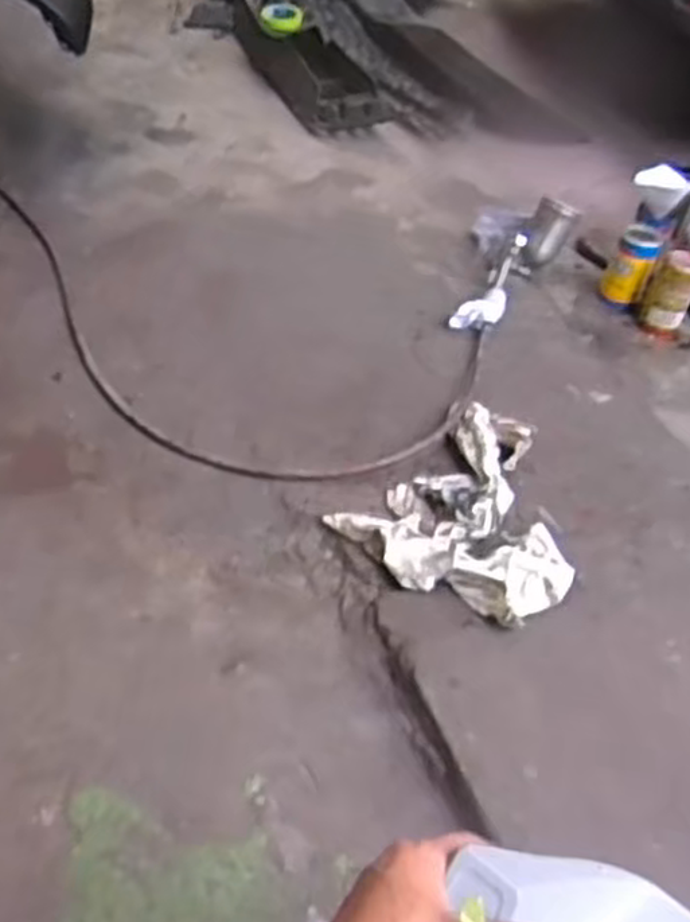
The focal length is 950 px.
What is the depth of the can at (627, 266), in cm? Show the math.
Endpoints: (650, 227), (611, 305)
Physical span ≈ 15.1 cm
Span in pixels = √((650 − 611)² + (305 − 227)²) = 87 px
Distance = focal length × physical span / span in pixels = 950 × 15.1 / 87 = 164.9 cm
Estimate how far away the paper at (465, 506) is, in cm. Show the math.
Endpoints: (367, 553), (529, 428)
Physical span ≈ 27.2 cm
Span in pixels = √((529 − 367)² + (553 − 428)²) = 205 px
Distance = focal length × physical span / span in pixels = 950 × 27.2 / 205 = 126.0 cm
